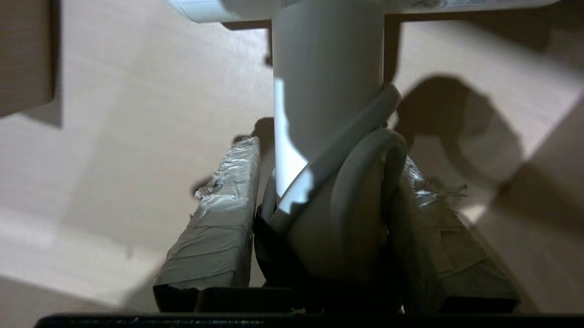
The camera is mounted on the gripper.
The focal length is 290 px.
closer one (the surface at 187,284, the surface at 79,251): surface at 187,284
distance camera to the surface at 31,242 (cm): 18
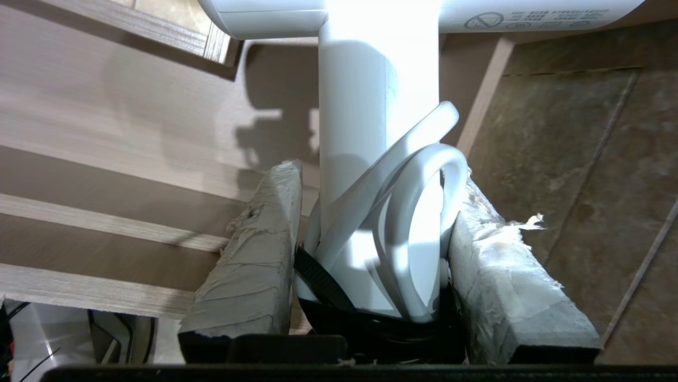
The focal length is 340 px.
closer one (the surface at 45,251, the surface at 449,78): surface at 45,251
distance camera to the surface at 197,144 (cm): 41
